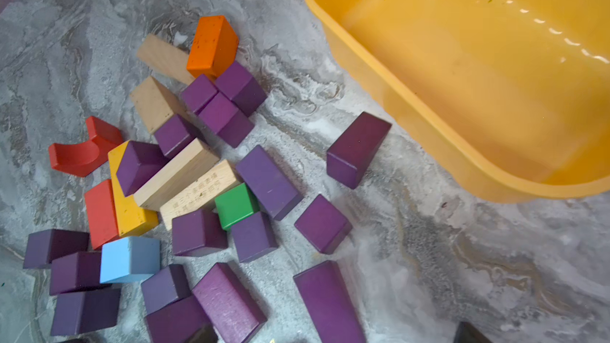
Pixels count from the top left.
Question: If you compare how far the orange block located at (215, 41) and the purple brick located at (325, 226) are from the gripper's fingertips, which one is closer?
Answer: the purple brick

Question: As seen in the frame, on which horizontal side of the purple cube located at (351, 152) are the fingertips?
Answer: left

Question: If someone slid the orange block located at (215, 41) over to the purple cube located at (351, 152), would it travel up or down in the frame?
Answer: down

